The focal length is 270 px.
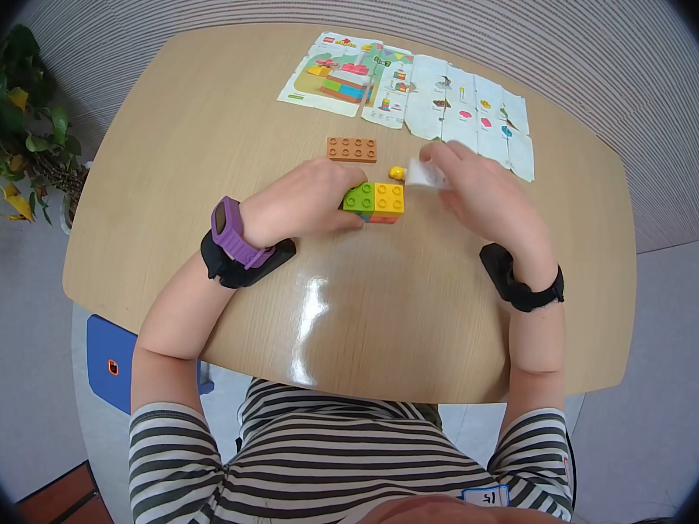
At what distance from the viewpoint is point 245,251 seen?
7.59 inches

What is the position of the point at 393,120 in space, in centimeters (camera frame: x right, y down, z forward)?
(6.2, -20.0, 33.8)

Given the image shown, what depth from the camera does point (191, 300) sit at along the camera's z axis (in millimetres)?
211

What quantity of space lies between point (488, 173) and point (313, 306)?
22.7 centimetres

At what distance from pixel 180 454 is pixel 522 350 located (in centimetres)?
35.3

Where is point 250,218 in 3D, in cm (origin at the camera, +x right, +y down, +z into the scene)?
(-7.7, -3.4, 20.0)

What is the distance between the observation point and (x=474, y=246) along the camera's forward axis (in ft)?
1.074

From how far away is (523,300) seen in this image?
219mm

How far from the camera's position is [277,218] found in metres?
0.205

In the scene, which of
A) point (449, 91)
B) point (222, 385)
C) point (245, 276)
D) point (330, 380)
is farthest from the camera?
point (222, 385)

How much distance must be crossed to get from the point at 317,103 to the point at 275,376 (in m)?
0.365

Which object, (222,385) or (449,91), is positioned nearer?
(449,91)

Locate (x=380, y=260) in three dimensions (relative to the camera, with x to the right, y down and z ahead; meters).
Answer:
(0.036, -0.002, 0.314)

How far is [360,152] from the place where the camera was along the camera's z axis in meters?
0.317

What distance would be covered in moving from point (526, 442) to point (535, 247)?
0.195 meters

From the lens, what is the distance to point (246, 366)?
286 millimetres

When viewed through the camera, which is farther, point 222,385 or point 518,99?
point 222,385

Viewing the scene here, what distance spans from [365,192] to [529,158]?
0.313 m

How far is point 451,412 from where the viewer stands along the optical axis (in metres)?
1.007

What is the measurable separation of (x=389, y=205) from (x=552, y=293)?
186mm

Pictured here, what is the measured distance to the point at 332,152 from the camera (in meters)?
0.314

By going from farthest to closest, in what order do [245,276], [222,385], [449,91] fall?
[222,385]
[449,91]
[245,276]
